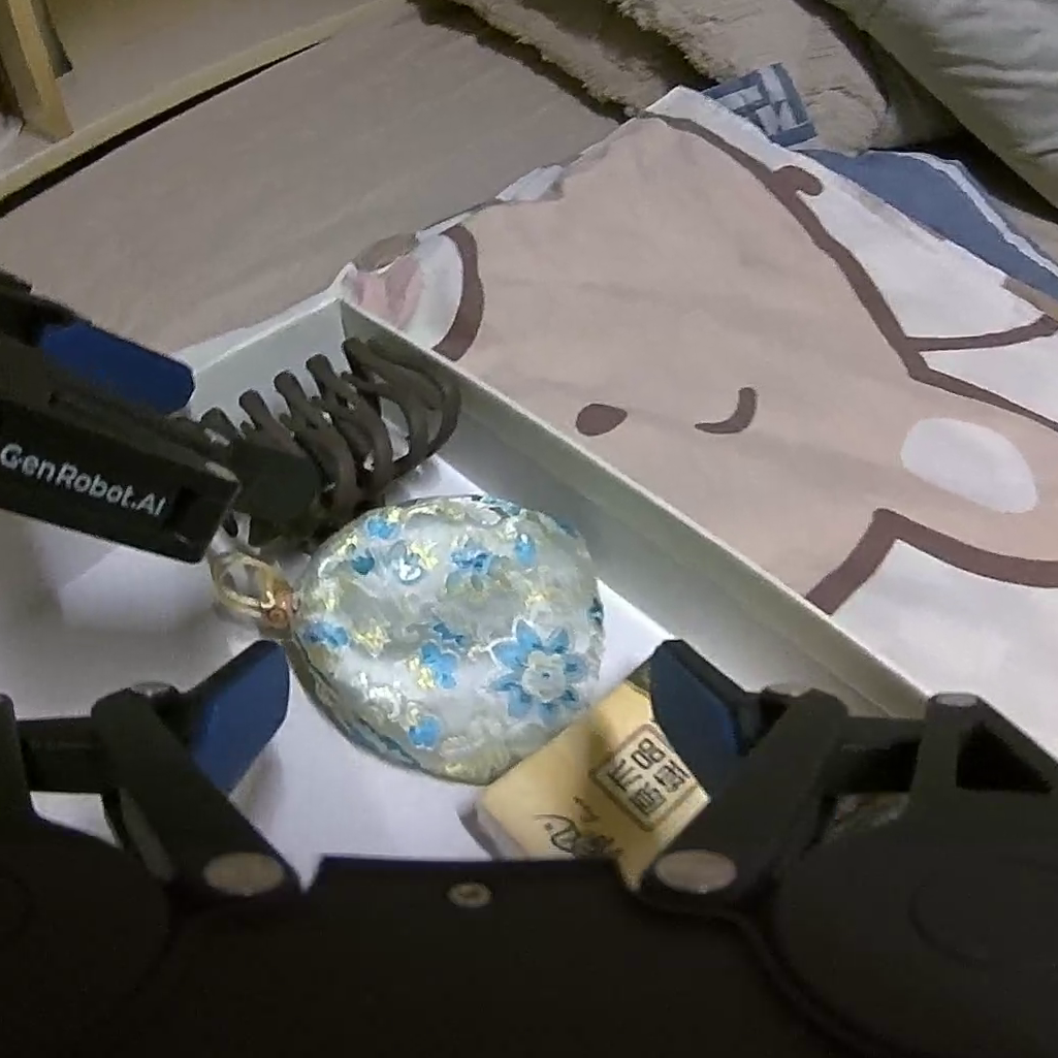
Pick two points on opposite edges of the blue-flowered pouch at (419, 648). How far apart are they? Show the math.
Actual size ≈ 8.5 cm
Opposite edges: (388, 506), (448, 781)
Size in the image = sqrt((448 - 388)^2 + (781 - 506)^2) = 281 px
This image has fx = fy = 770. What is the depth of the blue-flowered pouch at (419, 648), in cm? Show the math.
Depth = focal length * actual size / size in the image = 770 * 8.5 / 281 = 23.3 cm
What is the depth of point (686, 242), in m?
0.369
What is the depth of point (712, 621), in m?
0.221
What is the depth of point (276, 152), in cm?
49.9
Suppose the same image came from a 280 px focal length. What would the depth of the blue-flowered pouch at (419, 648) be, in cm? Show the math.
Depth = focal length * actual size / size in the image = 280 * 8.5 / 281 = 8.5 cm
